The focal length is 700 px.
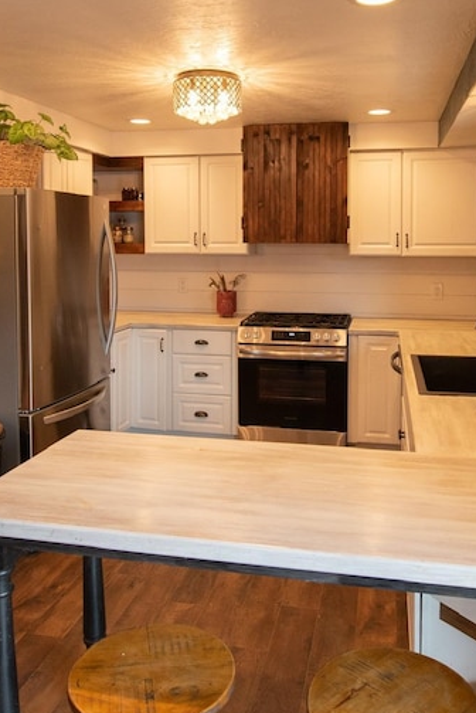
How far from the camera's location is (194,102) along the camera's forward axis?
2.86 metres

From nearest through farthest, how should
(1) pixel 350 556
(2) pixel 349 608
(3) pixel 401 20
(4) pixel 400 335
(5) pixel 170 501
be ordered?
(1) pixel 350 556 → (5) pixel 170 501 → (3) pixel 401 20 → (2) pixel 349 608 → (4) pixel 400 335

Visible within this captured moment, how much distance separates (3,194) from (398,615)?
2.43 metres

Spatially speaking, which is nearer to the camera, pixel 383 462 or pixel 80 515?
pixel 80 515

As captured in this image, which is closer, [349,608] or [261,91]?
[349,608]

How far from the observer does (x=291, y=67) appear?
308cm

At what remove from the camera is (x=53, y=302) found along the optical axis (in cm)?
323

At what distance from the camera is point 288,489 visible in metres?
1.55

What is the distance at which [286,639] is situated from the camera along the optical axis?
8.76ft

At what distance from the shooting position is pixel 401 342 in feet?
12.9

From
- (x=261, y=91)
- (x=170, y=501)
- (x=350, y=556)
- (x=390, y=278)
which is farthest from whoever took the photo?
(x=390, y=278)

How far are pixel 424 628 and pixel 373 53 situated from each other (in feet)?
7.14

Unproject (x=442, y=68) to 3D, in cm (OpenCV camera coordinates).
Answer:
(91, -128, 311)

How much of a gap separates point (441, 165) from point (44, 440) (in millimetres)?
3061

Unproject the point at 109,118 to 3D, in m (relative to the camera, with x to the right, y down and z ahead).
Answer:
(-0.81, -1.51, 4.37)

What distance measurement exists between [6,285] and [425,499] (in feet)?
7.20

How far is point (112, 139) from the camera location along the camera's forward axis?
5.02 m

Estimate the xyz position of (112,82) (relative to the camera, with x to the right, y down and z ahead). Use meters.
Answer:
(-0.61, -1.32, 3.33)

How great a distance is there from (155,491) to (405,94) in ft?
9.57

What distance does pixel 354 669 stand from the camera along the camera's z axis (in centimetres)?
146

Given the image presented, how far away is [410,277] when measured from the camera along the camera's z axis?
16.7 ft

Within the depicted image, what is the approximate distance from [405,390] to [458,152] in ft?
7.37

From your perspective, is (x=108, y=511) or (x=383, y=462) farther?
(x=383, y=462)
